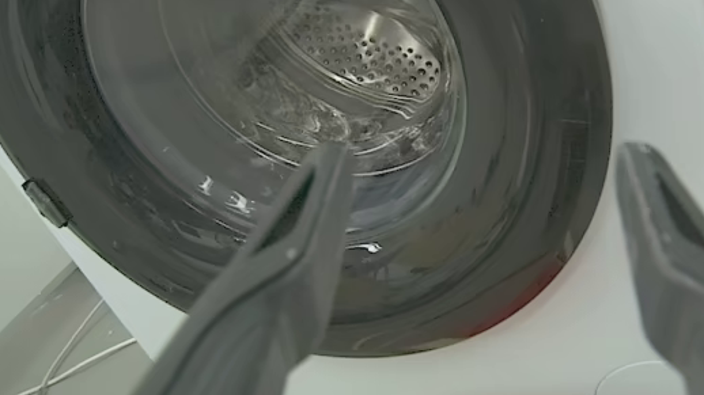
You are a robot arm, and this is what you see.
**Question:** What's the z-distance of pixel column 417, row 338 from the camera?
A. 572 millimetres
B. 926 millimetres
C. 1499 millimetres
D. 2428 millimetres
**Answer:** A.

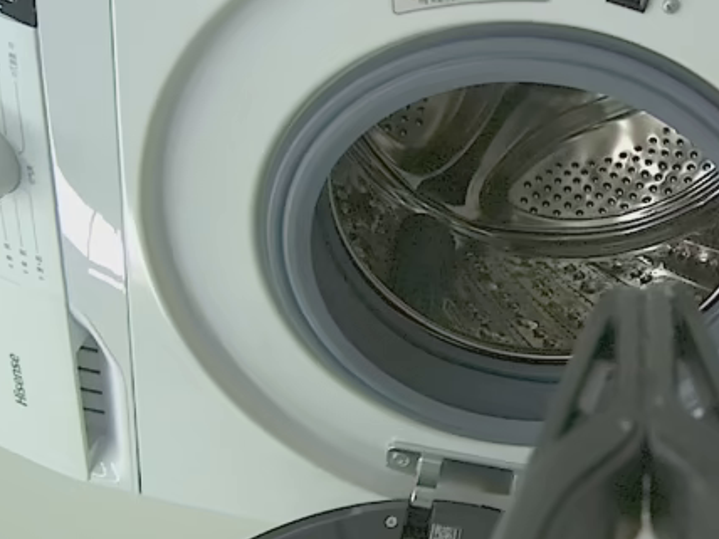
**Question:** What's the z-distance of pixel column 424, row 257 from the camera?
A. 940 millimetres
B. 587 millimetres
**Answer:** A.

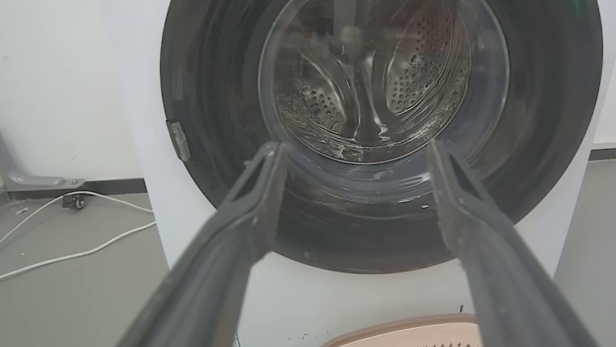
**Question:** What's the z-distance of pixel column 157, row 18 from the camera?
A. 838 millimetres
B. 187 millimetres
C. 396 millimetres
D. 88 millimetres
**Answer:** C.

